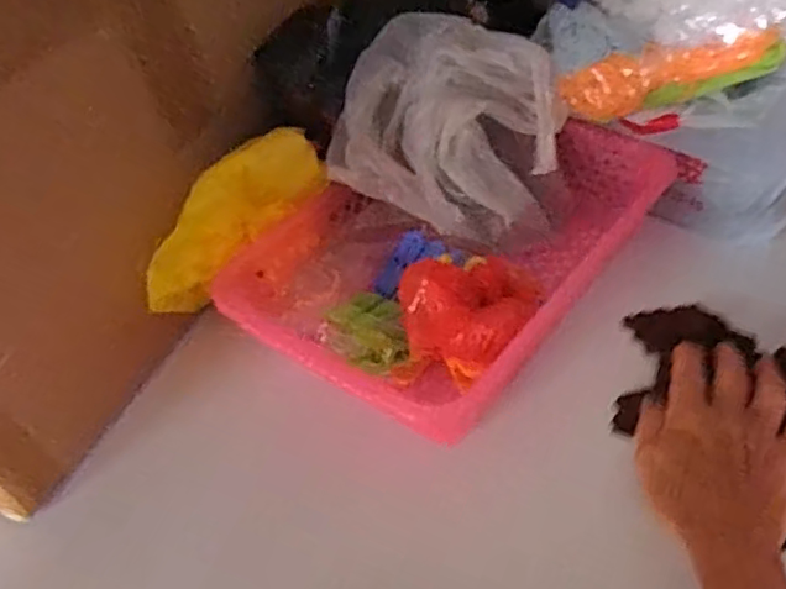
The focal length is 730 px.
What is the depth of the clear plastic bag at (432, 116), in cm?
55.4
